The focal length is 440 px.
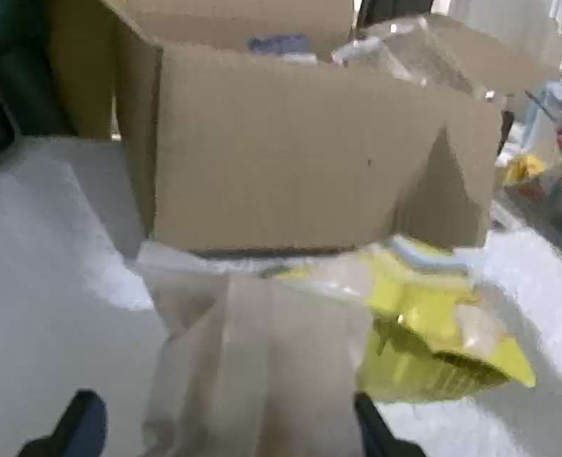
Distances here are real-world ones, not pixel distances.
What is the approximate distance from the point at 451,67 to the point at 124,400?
331 millimetres

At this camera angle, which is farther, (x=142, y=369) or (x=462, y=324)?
(x=142, y=369)

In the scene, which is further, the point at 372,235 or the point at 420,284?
the point at 372,235

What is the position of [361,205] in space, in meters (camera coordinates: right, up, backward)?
(0.050, 0.014, -0.267)

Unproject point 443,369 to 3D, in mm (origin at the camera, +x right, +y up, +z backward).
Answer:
(68, -55, -163)

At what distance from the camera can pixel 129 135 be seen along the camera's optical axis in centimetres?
29.9

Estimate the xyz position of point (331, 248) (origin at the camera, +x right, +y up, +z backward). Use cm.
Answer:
(3.1, -1.2, -27.0)

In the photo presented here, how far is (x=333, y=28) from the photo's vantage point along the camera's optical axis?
18.46 inches

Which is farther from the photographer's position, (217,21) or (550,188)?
(217,21)

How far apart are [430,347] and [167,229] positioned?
0.462 feet

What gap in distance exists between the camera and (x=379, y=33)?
17.89 inches

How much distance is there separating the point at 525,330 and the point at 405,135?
0.170 metres

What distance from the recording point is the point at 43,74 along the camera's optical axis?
1.150 feet

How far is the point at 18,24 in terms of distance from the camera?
302mm

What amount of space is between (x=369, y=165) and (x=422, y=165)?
4.5 cm

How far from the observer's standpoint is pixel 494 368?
159 millimetres

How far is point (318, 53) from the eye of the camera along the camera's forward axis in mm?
473

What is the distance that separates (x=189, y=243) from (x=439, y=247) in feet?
0.604

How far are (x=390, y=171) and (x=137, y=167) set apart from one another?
0.528 feet

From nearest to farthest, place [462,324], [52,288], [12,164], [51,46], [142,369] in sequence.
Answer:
1. [462,324]
2. [142,369]
3. [52,288]
4. [12,164]
5. [51,46]

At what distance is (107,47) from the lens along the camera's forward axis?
1.218 ft

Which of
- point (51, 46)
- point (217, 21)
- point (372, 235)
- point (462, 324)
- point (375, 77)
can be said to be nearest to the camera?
point (462, 324)

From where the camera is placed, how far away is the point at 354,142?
9.91 inches
